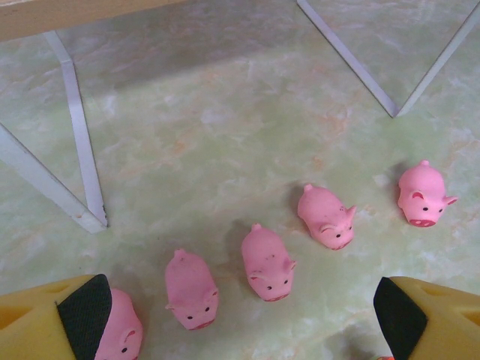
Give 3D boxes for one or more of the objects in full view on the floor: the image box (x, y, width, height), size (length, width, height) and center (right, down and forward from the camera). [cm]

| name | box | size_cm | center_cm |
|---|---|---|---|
| pink pig toy | [165, 249, 54, 81] | [4.7, 3.0, 2.5] | [-3.1, 7.2, 19.2] |
| pink pig toy | [242, 224, 54, 78] | [4.8, 3.1, 2.9] | [1.7, 5.7, 20.0] |
| pink pig toy | [298, 184, 58, 66] | [4.7, 3.2, 2.7] | [6.1, 2.9, 21.6] |
| pink pig toy | [398, 160, 60, 67] | [4.3, 3.6, 2.8] | [13.9, 1.3, 22.6] |

